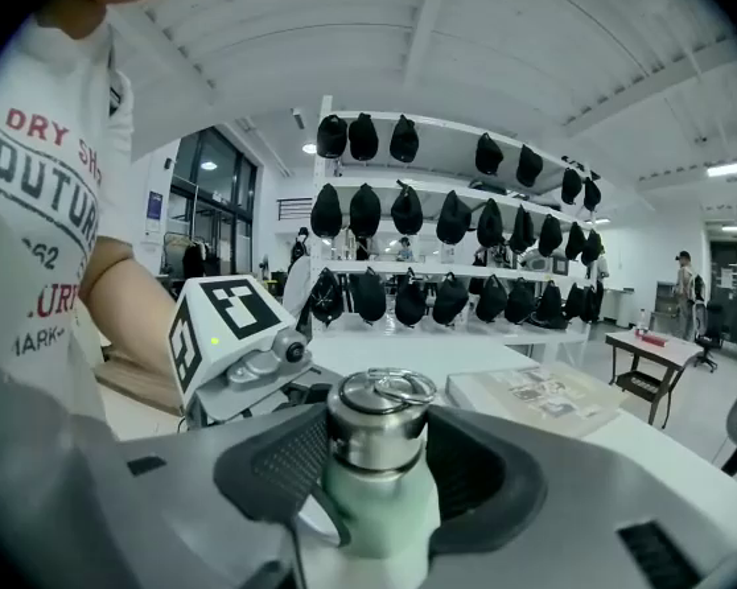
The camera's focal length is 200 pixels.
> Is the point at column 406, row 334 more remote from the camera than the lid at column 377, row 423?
Yes
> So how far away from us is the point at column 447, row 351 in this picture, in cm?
Maybe 50.2 cm.
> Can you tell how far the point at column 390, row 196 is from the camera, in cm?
Approximately 100.6 cm.
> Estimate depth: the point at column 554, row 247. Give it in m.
0.900 m from the camera.
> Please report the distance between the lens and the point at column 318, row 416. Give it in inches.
Roughly 3.6 in from the viewpoint.
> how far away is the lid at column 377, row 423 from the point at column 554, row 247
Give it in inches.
approx 55.5 in
